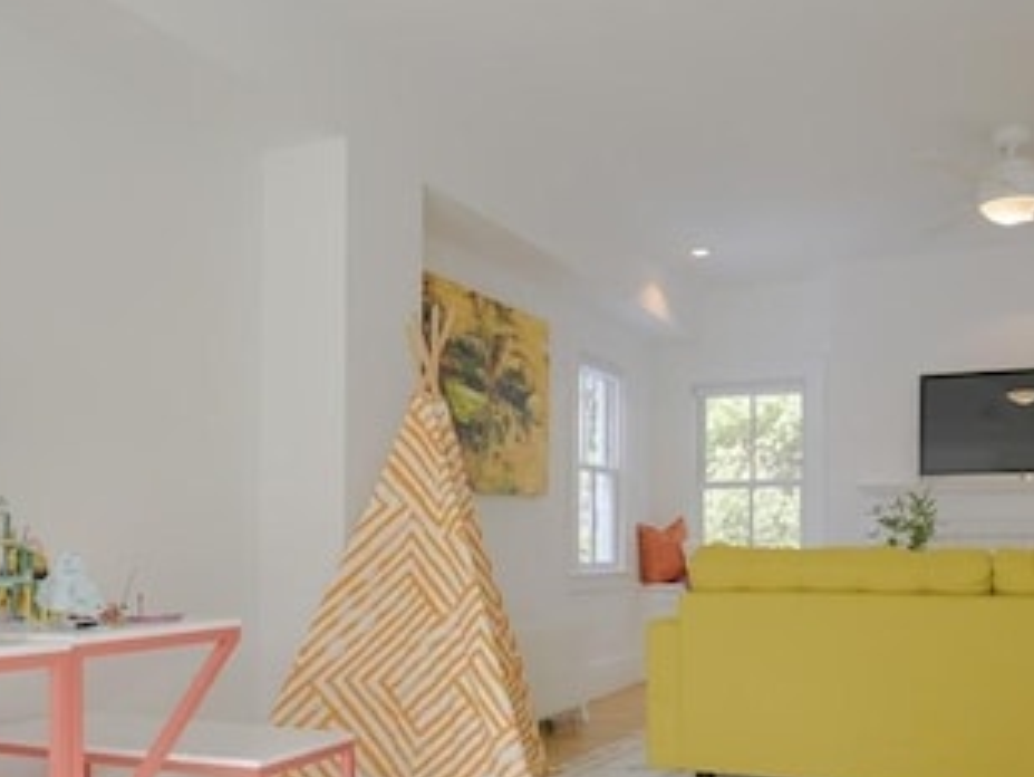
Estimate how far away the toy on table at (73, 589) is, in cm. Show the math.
Edges: (38, 604), (118, 605)
Physical size ≈ 16.0 cm
Size in pixels = sqrt((118 - 38)^2 + (605 - 604)^2) = 80 px
Focal length ≈ 1080 px
Depth = focal length * physical size / size in pixels = 1080 * 16.0 / 80 = 216.0 cm
